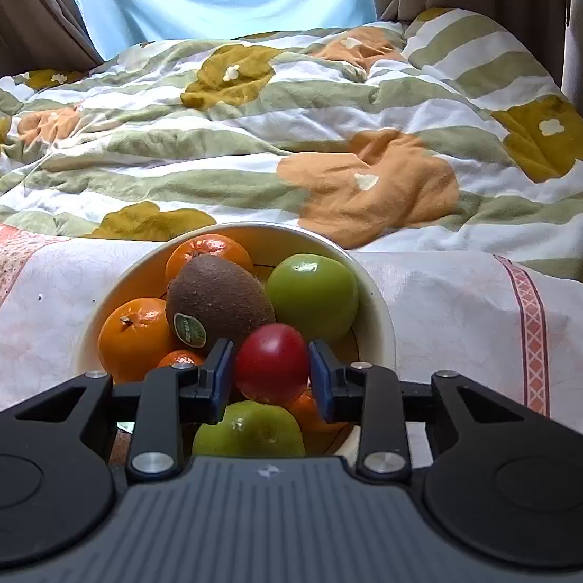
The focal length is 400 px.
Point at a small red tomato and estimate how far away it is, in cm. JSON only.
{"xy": [271, 363], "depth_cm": 13.0}
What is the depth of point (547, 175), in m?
0.50
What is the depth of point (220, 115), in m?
0.79
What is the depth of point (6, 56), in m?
1.27
